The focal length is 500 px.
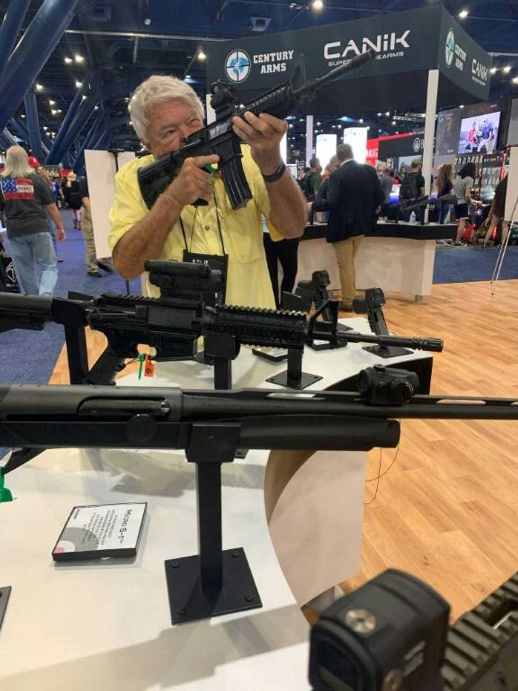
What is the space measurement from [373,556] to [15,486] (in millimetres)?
1418

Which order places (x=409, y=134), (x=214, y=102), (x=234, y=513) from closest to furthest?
(x=234, y=513)
(x=214, y=102)
(x=409, y=134)

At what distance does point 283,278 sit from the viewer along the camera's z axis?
4617 mm

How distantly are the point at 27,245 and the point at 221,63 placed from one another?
119 inches

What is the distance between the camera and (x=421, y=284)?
5504 millimetres

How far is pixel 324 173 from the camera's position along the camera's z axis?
663cm

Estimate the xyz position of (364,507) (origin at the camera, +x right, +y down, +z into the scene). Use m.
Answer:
(0.46, 0.71, 2.20)

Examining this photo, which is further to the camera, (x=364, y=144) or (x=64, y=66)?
(x=64, y=66)

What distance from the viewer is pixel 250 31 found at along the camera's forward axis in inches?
437

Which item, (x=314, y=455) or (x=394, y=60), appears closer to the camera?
(x=314, y=455)

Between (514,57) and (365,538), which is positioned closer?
(365,538)

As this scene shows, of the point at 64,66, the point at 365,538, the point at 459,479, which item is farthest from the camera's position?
the point at 64,66

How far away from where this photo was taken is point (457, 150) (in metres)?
13.5

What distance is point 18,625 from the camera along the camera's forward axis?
653mm

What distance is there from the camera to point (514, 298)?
5.69 m

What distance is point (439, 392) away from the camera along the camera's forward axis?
126 inches

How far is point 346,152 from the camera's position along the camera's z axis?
16.0ft

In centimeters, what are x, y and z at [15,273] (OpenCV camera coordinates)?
(-236, -70, 488)

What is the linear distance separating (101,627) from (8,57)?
924 centimetres

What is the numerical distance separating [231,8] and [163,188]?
11261 mm

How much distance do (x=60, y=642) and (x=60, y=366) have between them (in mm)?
3312

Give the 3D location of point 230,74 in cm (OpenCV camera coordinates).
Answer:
(-32, -306, 569)

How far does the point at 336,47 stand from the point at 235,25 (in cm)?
673
